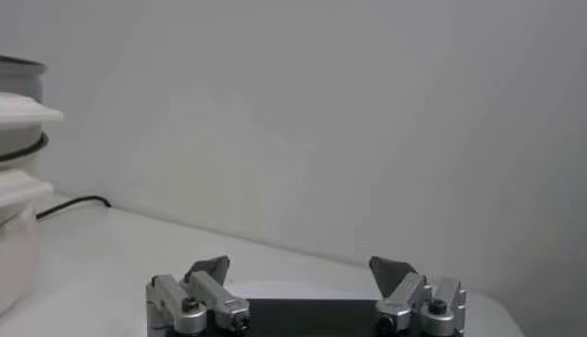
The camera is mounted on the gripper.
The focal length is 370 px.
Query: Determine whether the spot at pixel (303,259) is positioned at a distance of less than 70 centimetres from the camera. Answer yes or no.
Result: yes
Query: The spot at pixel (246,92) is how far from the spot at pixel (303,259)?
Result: 249 millimetres
